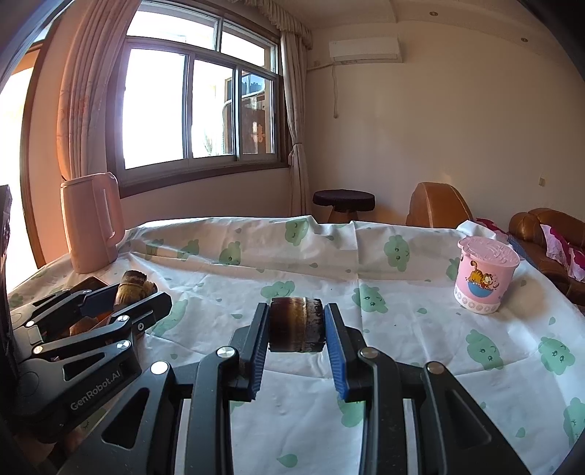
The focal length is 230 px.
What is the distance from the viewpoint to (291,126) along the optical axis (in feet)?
6.708

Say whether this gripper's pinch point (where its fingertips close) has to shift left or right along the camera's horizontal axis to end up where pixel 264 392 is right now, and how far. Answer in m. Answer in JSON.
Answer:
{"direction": "left", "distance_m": 0.027}

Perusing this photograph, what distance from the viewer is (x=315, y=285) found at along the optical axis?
1.051ft

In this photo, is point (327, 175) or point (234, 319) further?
point (327, 175)

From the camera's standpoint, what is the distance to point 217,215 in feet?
5.281

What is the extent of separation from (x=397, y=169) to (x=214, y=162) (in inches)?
69.81

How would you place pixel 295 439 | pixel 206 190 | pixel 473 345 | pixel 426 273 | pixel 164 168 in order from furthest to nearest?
1. pixel 206 190
2. pixel 164 168
3. pixel 426 273
4. pixel 473 345
5. pixel 295 439

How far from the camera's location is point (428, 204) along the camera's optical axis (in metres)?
1.081

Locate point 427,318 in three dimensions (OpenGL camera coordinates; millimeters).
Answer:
(165, -82, -235)

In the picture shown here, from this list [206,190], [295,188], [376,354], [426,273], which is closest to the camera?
[376,354]

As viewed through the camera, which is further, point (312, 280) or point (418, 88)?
point (418, 88)

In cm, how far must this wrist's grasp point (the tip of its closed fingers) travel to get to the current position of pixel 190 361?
14.2

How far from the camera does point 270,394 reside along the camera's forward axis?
0.161 meters

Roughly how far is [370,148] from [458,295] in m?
2.255

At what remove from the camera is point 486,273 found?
205 mm

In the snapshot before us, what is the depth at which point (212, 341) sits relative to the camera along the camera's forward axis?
0.707 ft

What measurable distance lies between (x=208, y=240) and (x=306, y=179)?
2084 millimetres

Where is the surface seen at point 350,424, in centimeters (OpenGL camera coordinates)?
(4.2, -13.1, -12.9)

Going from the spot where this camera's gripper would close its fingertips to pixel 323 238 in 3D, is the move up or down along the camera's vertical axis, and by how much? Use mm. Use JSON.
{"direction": "up", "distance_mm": 58}

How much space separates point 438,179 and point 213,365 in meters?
2.472

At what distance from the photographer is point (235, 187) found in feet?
5.609

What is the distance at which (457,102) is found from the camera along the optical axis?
143.2 cm

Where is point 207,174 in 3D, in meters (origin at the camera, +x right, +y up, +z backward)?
(-0.622, 0.556, -1.450)

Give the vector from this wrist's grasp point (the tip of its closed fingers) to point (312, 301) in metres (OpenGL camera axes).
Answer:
(0.008, 0.009, 0.007)

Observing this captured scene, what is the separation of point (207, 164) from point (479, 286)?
170.0cm

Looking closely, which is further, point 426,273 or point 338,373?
point 426,273

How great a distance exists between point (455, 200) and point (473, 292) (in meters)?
1.108
